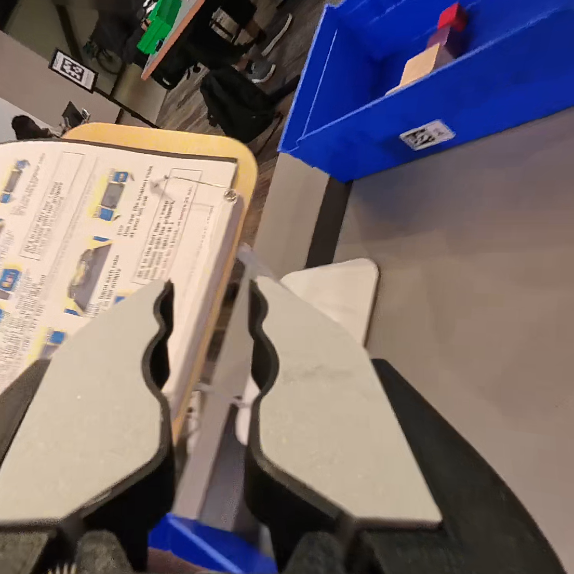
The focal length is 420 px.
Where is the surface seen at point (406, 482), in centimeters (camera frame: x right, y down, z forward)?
(1.8, 3.2, 7.0)

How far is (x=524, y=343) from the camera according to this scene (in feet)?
1.106

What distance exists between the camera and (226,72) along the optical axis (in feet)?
7.931

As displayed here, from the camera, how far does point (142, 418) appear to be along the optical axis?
7.3cm

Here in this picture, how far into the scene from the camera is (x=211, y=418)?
1.866ft

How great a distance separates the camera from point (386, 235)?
0.481 metres

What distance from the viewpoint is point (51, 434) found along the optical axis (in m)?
0.066

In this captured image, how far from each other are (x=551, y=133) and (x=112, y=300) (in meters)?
0.397

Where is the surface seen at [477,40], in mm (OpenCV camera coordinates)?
(186, -252, 503)

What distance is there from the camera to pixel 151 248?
386 mm

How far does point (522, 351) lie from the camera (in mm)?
336

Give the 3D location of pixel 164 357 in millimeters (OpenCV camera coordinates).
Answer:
(-31, 18, 98)

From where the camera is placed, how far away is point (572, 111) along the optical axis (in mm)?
394
